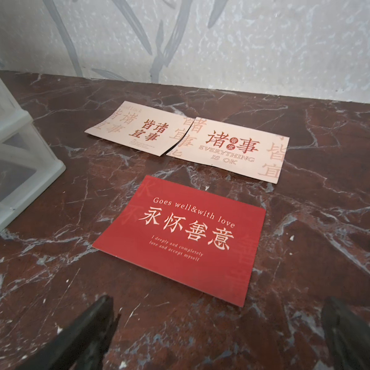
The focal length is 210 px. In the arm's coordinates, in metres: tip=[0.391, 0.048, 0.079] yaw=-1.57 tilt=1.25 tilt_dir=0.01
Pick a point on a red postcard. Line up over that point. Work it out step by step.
Red postcard: pixel (182, 237)
Where the gripper would land: (219, 342)
Gap right in the picture: about -0.035 m
Gap up in the picture: about 0.078 m
Picture right, in the arm's axes = (cos(yaw), sin(yaw)) = (cos(-1.57), sin(-1.57)) = (0.001, -1.000)
Picture up, in the arm's axes = (-sin(yaw), cos(yaw)) = (1.000, 0.001)
Move = gap right * picture right + gap up * picture up = -0.035 * (0.001, -1.000) + 0.078 * (1.000, 0.001) = (0.078, 0.035) m
New position = tip + move = (0.391, 0.048) + (0.078, 0.035) = (0.469, 0.083) m
Length of the move = sqrt(0.078^2 + 0.035^2) = 0.085 m
Already lined up (within 0.02 m)? 0.085 >= 0.02, so no
